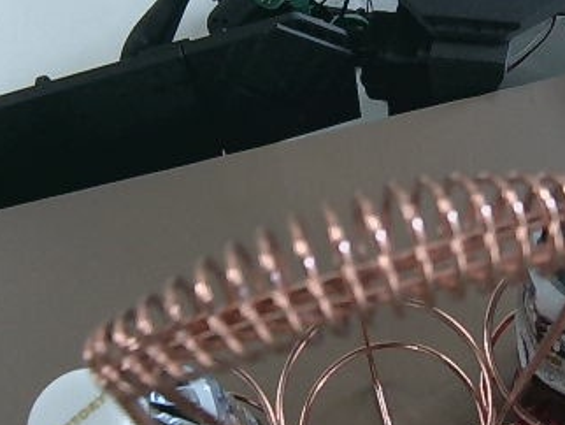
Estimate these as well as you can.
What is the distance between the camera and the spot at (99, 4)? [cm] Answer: 77.2 centimeters
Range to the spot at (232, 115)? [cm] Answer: 58.8 centimeters
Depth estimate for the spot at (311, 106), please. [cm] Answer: 60.2 centimeters
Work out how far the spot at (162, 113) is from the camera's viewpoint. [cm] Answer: 57.1 centimeters
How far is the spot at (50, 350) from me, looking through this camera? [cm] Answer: 48.6 centimeters
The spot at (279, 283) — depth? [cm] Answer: 13.7 centimeters
